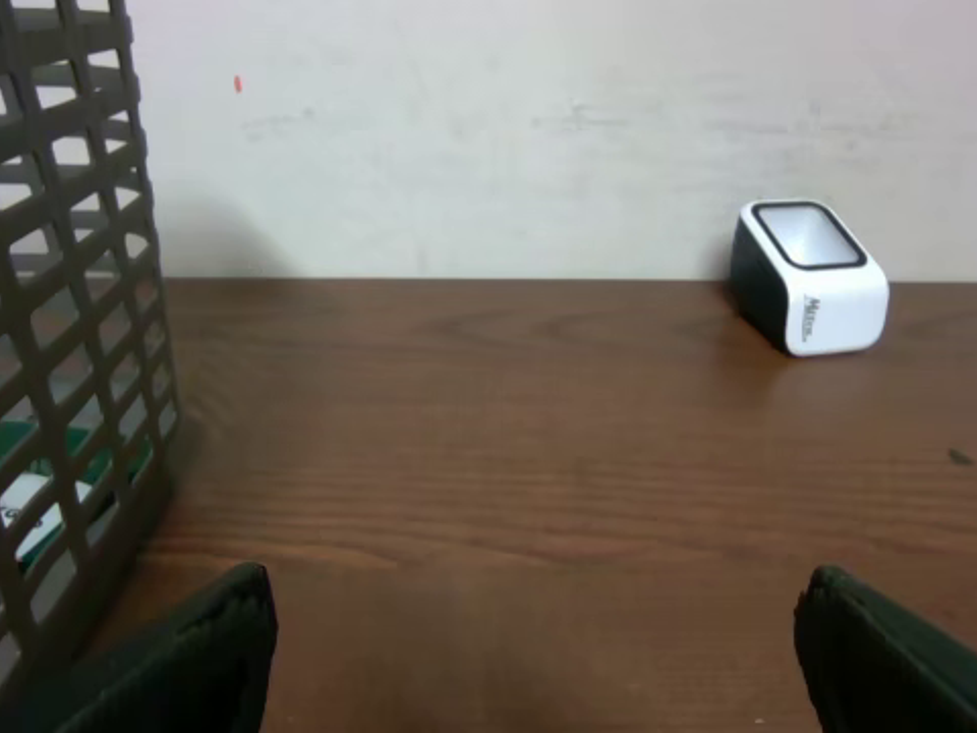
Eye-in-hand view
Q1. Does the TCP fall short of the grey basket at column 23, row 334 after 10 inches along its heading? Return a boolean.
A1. false

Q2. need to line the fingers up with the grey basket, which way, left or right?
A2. left

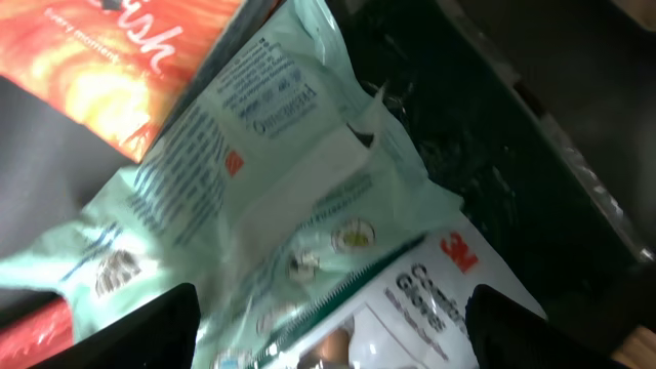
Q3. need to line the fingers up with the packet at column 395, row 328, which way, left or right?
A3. right

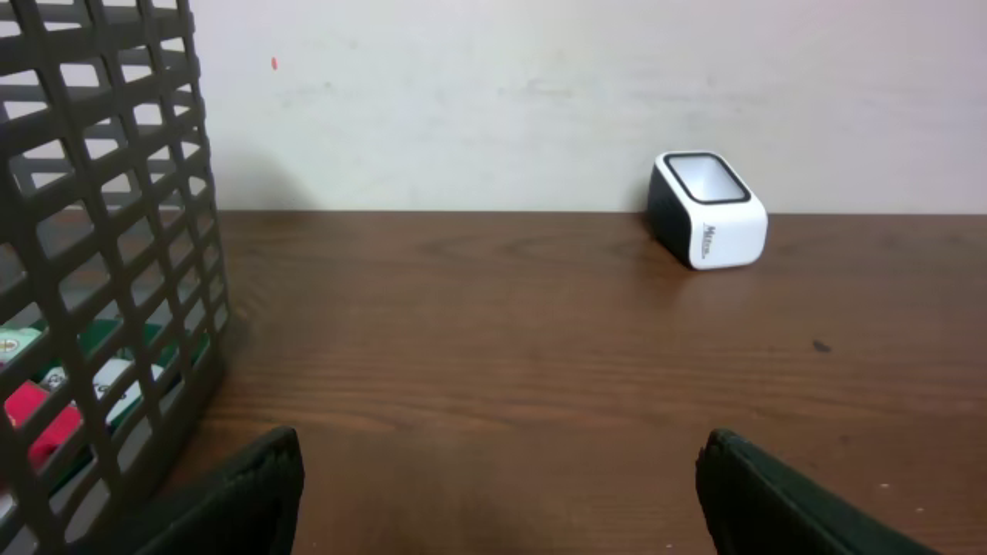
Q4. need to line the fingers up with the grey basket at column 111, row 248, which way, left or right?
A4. left

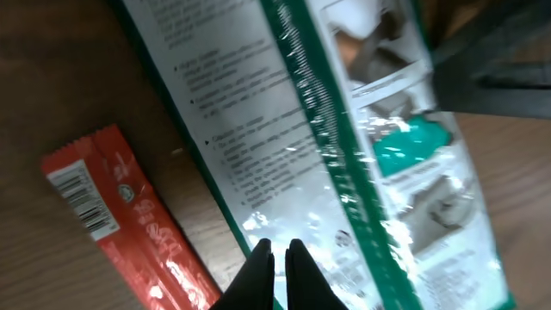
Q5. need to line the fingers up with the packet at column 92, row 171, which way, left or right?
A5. left

